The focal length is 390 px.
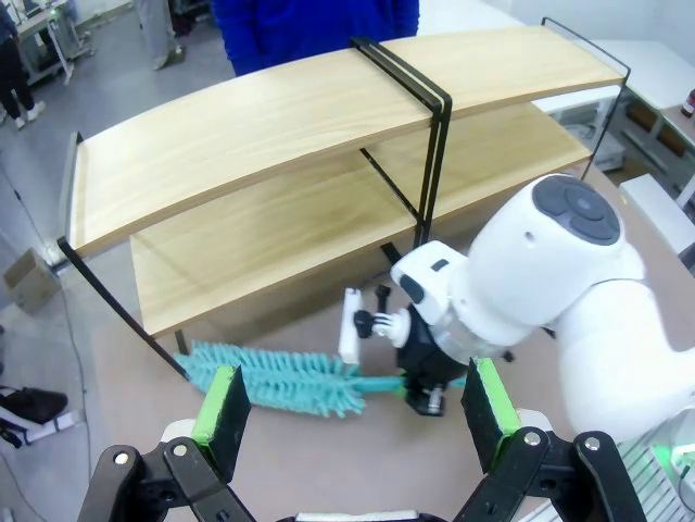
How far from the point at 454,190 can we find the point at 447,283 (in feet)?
0.952

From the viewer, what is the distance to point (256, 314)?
2.143 ft

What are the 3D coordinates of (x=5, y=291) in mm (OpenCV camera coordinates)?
(-1843, 136, 1548)

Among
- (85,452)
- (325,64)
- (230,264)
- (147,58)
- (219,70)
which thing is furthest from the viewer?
(147,58)

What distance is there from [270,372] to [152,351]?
25.2cm

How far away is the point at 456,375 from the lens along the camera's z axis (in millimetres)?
374

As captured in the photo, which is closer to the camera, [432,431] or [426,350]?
[426,350]

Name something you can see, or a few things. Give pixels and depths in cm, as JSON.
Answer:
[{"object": "two-board light-wood shelves", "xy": [325, 119], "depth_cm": 39.9}]

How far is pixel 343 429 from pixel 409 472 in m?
0.117

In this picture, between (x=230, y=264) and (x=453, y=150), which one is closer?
(x=230, y=264)

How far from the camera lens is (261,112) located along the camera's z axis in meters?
0.411

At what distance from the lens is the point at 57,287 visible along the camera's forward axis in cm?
164.6

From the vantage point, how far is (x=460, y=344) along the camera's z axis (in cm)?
32.2

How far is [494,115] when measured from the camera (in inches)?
27.25

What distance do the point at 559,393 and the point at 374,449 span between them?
0.315m

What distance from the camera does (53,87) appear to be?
9.379 feet

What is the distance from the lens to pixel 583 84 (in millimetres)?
458

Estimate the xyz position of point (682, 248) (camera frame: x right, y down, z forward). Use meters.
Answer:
(1.305, -0.071, 1.135)
